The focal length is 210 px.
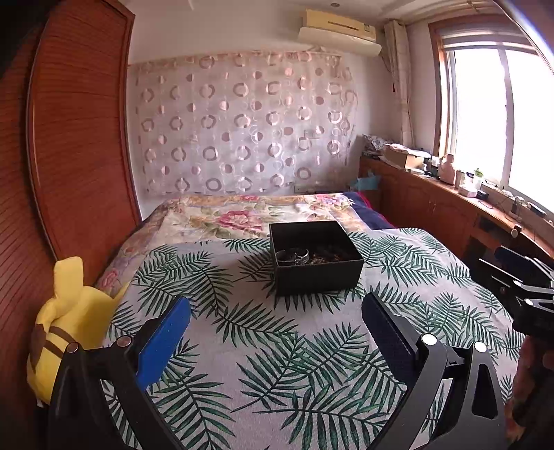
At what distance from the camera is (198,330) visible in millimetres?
245

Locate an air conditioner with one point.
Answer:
(337, 31)

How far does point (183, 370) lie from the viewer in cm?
19.1

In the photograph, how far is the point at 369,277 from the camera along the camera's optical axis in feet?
1.09

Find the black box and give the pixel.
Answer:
(316, 258)

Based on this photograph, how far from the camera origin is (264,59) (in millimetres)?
1515

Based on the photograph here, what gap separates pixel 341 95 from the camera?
1.76m

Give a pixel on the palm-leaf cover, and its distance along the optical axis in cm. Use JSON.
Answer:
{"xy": [277, 363], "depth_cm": 20.9}

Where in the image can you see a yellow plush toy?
(65, 332)

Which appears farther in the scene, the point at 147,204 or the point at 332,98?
the point at 147,204

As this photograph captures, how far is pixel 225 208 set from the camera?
1330 mm

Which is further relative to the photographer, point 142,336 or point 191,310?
point 191,310

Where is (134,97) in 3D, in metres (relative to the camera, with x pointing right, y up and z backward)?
(-1.415, 1.378, -1.434)

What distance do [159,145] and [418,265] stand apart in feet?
7.32

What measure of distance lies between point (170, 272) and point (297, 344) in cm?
25.1

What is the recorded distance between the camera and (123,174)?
963mm

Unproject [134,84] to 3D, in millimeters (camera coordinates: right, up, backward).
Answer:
(-1426, 1510, -1360)

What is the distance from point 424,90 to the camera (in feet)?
4.34

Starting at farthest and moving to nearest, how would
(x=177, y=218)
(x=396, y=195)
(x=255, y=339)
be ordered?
(x=396, y=195) > (x=177, y=218) > (x=255, y=339)

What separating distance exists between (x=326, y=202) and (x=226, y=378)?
1.36 m

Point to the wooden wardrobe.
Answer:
[69, 138]

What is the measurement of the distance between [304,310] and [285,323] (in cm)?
3.5
